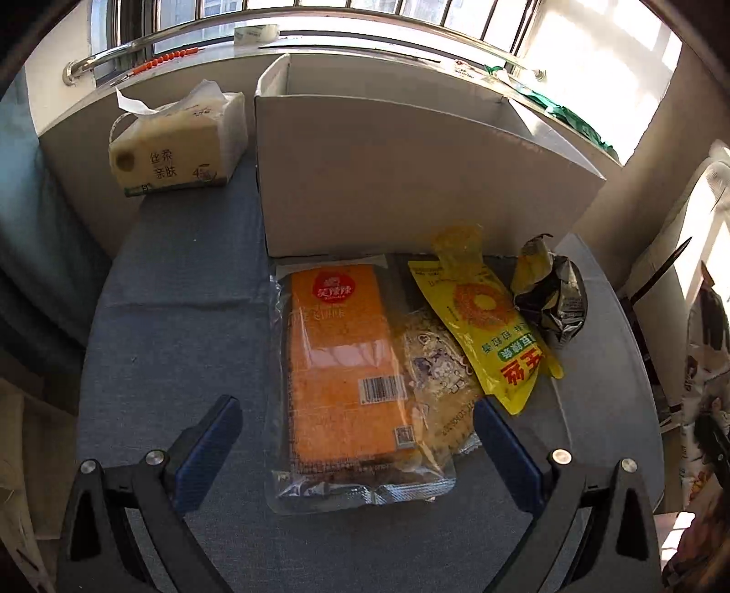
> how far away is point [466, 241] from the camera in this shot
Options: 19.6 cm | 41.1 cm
19.6 cm
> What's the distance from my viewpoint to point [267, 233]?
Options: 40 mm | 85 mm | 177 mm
177 mm
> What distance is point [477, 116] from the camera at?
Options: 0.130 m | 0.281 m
0.281 m
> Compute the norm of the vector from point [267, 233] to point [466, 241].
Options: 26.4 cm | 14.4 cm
14.4 cm
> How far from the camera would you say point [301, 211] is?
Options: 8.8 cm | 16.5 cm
16.5 cm
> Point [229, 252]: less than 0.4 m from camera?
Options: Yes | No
Yes
